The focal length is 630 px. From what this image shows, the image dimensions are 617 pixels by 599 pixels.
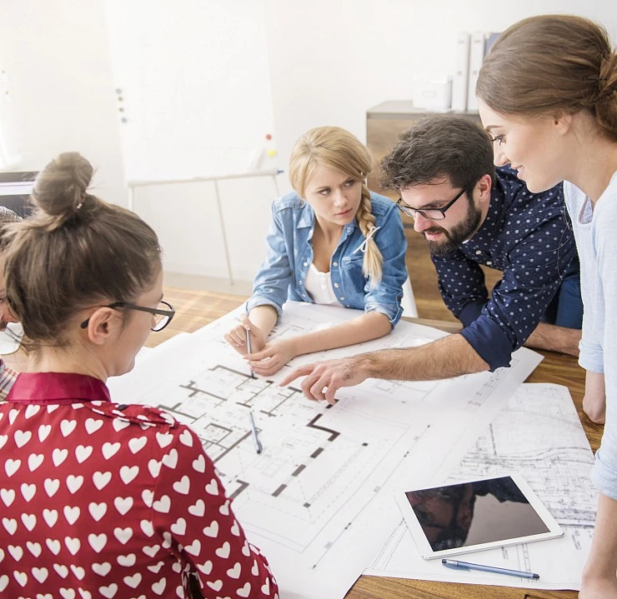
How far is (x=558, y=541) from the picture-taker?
89 centimetres

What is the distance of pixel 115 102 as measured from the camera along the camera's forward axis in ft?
11.9

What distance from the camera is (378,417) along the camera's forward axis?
3.97 feet

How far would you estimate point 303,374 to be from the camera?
1.31m

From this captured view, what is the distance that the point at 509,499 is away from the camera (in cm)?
97

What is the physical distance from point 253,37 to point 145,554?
2694 millimetres

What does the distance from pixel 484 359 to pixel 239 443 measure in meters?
0.53

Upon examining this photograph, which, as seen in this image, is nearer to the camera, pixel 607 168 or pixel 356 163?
pixel 607 168

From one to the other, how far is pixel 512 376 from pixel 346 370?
36 cm

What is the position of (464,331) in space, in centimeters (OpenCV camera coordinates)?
(34, 7, 137)

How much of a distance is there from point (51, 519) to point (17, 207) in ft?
2.61

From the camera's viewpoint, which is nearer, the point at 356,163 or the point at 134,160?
the point at 356,163

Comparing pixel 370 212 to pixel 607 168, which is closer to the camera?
pixel 607 168

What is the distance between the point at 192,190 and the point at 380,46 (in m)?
1.41

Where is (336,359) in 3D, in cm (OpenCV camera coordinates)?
(6, 13, 134)

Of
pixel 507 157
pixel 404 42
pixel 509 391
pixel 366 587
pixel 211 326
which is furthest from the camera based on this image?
pixel 404 42

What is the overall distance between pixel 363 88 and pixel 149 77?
1.05m

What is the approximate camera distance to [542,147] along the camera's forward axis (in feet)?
2.99

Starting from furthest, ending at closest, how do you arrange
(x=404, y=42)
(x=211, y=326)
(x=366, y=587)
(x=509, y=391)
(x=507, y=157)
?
(x=404, y=42)
(x=211, y=326)
(x=509, y=391)
(x=507, y=157)
(x=366, y=587)

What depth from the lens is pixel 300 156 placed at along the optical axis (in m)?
1.66

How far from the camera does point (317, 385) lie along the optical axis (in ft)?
4.09

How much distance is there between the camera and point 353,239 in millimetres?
1756

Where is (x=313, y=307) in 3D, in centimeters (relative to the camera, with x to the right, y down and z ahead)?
(1, 2, 173)
